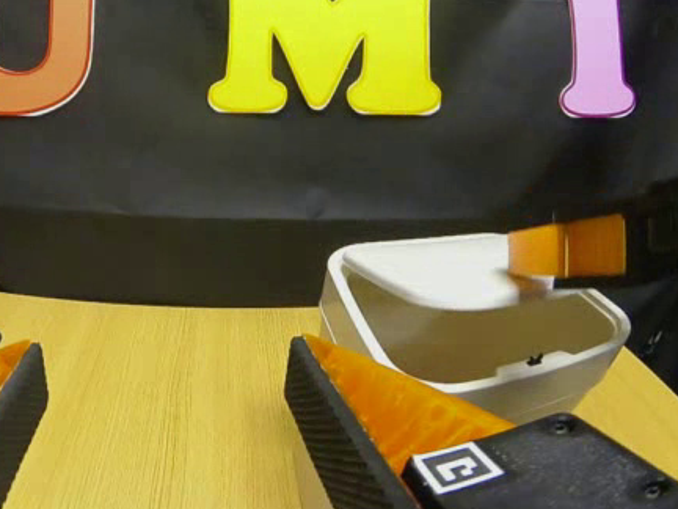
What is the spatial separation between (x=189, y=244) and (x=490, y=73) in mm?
533

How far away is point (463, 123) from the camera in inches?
28.41

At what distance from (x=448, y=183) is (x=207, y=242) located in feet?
1.23

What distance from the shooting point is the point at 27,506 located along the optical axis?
14.32 inches

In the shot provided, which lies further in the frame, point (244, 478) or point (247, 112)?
point (247, 112)

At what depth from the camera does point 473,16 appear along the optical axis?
64.9cm

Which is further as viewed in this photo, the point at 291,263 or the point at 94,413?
the point at 291,263

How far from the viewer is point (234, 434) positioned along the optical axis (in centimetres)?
53.8

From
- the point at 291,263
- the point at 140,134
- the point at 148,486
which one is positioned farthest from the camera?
the point at 291,263

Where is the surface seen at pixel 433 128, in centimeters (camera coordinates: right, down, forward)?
(14.6, -20.0, 71.2)

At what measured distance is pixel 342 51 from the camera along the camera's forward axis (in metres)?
0.62

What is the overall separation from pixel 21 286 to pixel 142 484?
17.30 inches

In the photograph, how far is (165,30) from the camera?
1.799 feet

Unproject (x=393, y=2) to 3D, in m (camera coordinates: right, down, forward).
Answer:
(0.095, -0.375, 0.604)

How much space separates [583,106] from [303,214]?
1.650 feet

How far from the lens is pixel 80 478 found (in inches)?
16.61

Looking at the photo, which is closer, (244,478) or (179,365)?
(244,478)

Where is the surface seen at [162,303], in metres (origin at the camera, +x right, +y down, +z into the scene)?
(-0.266, 0.094, 0.744)

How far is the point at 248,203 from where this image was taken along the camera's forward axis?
0.69 m

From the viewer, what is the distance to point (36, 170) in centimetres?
58.8

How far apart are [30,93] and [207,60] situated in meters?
0.25

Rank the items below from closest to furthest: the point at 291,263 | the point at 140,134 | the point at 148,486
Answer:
1. the point at 148,486
2. the point at 140,134
3. the point at 291,263

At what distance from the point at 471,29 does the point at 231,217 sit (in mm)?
472
